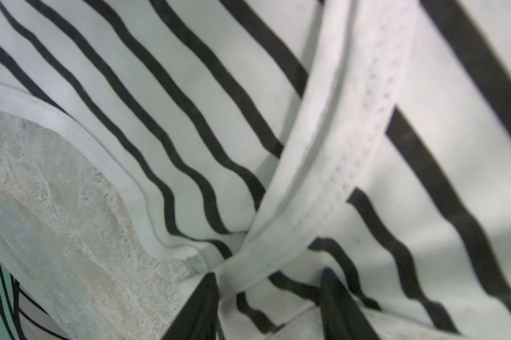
Prompt: Along the tool's pointing axis, how far past the tip is the striped cloth @ 165,6?
Response: Roughly 1.1 in ahead of the tips.

Prompt: Do the fingers need to come up or go down in the wrist cam's view to aim at the striped cloth @ 165,6?
Response: Should be up.

Prompt: hmm, the striped cloth @ 165,6... left of my hand or right?
Response: The answer is left.

